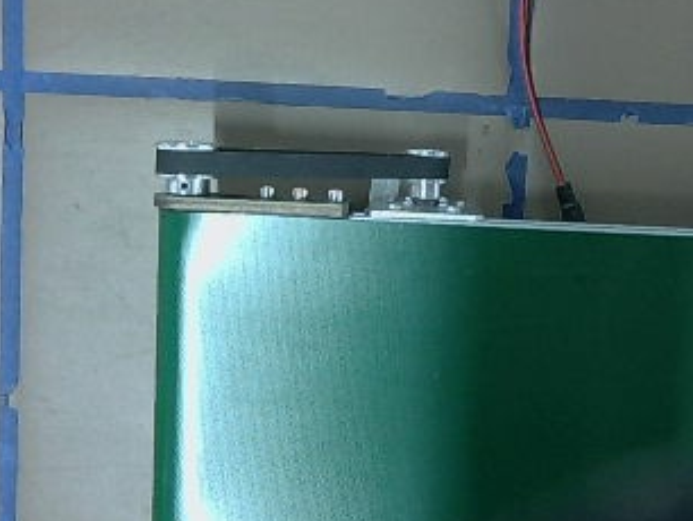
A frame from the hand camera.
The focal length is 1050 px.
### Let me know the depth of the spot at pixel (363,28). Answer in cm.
49 cm

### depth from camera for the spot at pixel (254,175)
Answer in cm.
44 cm

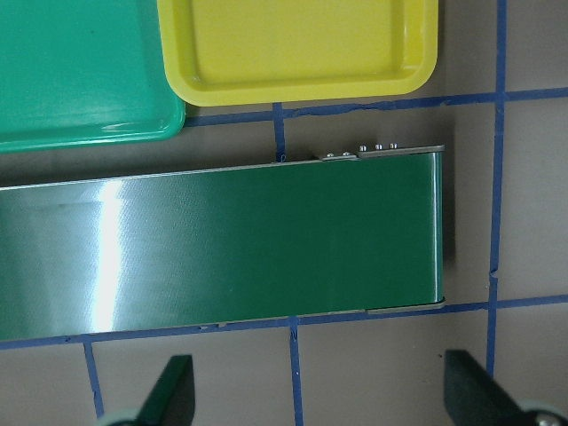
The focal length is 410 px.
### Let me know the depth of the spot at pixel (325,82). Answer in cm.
41 cm

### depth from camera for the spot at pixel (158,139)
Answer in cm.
42 cm

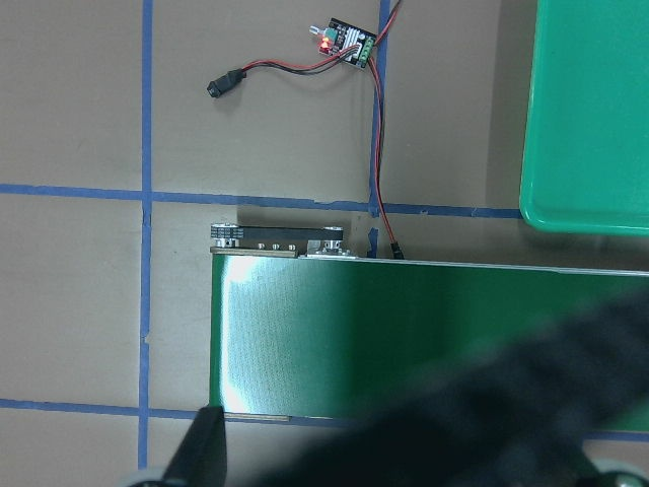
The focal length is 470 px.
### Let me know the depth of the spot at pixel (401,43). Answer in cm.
48 cm

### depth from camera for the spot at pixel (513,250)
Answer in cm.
50 cm

